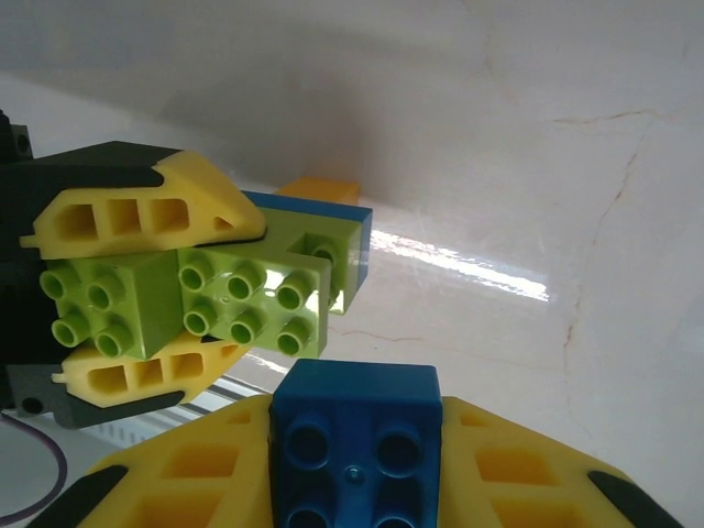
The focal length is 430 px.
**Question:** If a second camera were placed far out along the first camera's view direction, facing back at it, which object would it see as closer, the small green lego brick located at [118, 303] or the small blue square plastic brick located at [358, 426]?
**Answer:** the small green lego brick

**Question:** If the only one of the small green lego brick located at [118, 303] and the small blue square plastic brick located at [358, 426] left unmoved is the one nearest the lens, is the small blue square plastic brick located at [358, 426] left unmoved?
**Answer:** yes

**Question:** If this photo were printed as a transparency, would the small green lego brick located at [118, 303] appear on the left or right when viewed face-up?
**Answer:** left

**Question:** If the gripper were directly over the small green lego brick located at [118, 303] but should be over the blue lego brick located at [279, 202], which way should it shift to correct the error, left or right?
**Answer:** right

